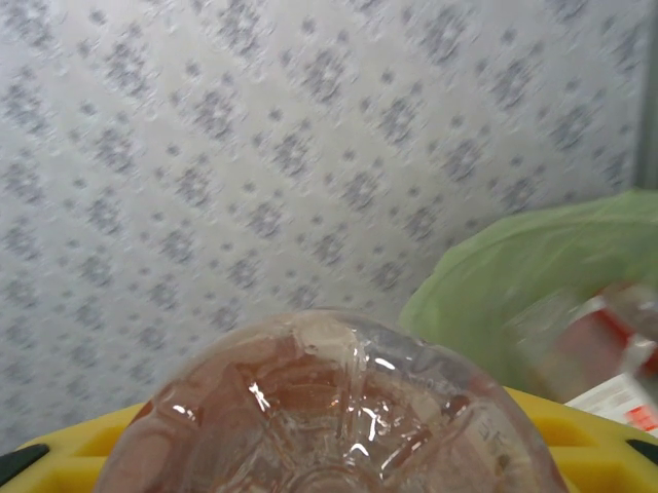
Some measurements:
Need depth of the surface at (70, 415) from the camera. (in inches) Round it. 27
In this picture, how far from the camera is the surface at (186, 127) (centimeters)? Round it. 41
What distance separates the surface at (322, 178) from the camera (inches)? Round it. 17
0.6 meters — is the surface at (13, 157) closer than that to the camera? yes
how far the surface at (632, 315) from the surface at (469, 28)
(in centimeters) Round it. 28
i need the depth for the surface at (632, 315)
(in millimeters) 310
